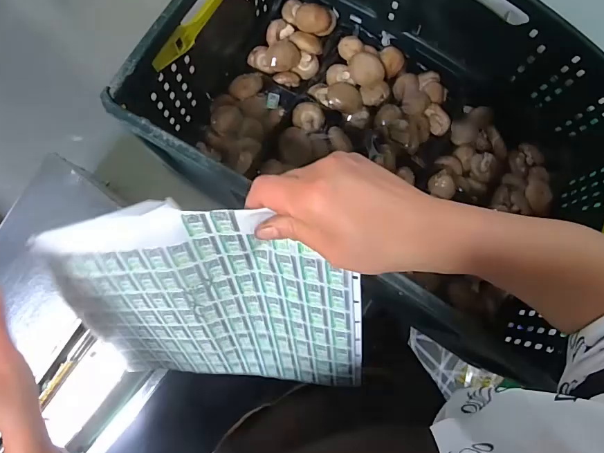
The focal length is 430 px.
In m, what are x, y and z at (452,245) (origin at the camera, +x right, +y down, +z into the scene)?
(0.096, 0.012, 0.258)

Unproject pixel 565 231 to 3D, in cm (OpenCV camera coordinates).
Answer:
(19.0, 0.4, 26.0)

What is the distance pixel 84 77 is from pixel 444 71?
59.2 cm

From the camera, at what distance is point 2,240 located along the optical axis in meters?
0.434

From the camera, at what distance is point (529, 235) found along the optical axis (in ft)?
0.855

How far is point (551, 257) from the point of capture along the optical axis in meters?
0.262

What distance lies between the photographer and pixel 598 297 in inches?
10.76

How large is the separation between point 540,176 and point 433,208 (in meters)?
0.411

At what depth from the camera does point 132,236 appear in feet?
0.924

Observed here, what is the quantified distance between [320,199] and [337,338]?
15.7 centimetres

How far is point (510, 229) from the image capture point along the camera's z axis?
25.9 cm

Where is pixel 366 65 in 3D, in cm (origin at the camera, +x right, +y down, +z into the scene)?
(10.6, -23.5, 60.3)

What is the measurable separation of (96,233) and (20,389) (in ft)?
0.428

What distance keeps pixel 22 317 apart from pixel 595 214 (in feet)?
2.435

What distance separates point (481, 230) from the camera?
25.8cm

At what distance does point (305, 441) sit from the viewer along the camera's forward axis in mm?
366

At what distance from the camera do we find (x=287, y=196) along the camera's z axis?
0.256 m
